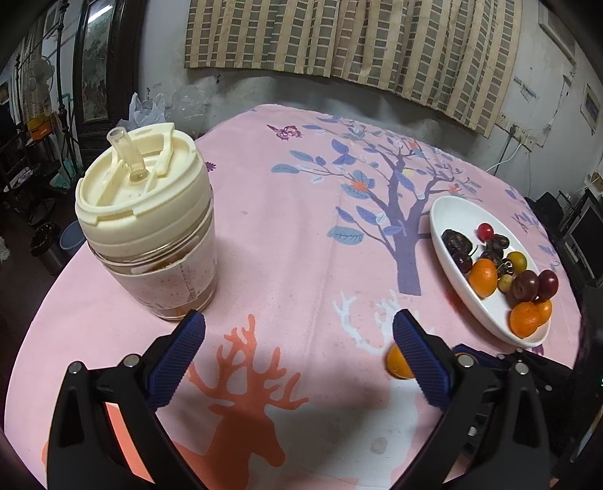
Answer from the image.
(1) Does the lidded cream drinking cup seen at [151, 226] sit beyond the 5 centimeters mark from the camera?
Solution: Yes
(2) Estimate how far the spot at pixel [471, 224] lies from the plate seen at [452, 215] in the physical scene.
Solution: 4.8 centimeters
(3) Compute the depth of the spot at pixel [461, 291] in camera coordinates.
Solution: 17.8 centimeters
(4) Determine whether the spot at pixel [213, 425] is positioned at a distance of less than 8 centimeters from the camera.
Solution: No
